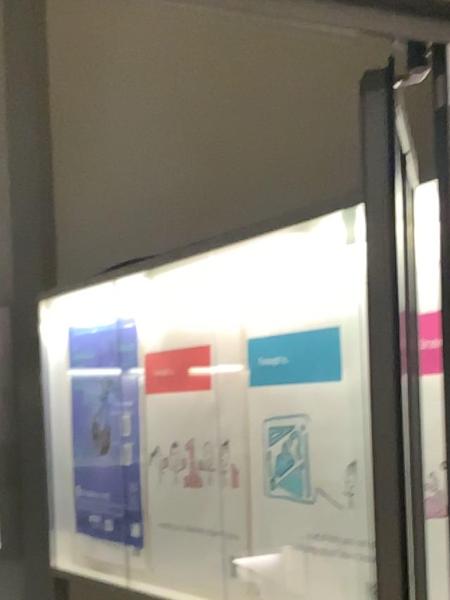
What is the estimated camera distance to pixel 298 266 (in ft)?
13.1

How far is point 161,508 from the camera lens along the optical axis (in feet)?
15.9

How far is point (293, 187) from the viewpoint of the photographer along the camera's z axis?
405cm

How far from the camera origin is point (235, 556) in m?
4.33

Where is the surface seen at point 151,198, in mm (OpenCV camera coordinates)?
(-323, -442, 4972)

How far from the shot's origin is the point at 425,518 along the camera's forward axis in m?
2.33

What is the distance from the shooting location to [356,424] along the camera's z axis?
367cm

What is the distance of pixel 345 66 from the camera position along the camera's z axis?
390 cm

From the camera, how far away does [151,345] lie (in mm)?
4960

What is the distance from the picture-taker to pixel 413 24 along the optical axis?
1.75 m
